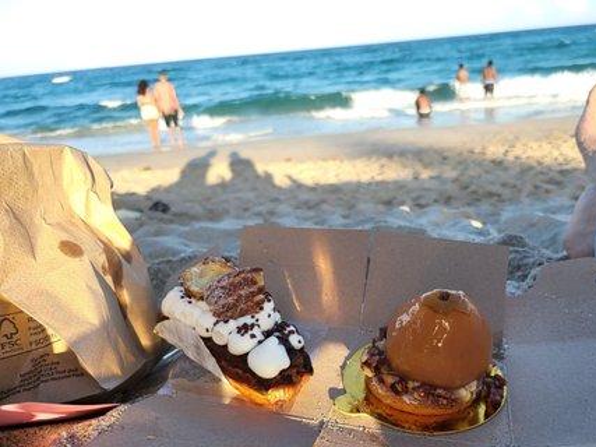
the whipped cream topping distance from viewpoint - 49.7 cm.
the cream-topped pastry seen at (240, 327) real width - 5.0 cm.
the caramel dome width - 6.1 cm.
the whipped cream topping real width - 4.2 cm.
